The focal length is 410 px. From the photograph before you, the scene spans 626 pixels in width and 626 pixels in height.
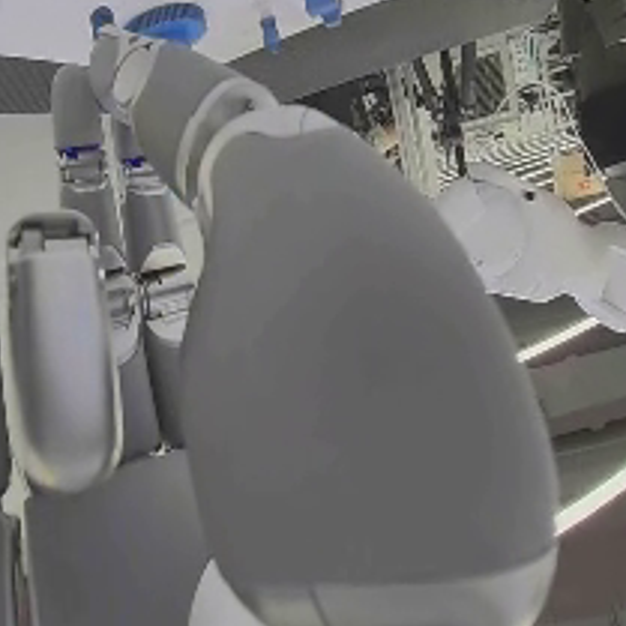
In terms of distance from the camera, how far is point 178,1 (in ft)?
0.680

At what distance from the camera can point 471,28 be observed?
494 mm

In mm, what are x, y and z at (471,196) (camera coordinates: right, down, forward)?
(161, -87, 386)

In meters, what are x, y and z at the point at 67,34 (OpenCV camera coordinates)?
(-0.152, -0.137, 0.194)

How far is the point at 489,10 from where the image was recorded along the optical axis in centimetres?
43.1

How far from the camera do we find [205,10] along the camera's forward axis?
0.231 metres

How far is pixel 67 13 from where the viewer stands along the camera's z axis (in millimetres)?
170

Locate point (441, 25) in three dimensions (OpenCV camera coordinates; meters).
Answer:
(0.175, -0.279, 0.447)

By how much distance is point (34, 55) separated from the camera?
0.202 meters

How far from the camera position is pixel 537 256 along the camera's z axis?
423 millimetres

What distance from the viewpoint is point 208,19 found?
0.811 ft

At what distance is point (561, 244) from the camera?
0.436 metres
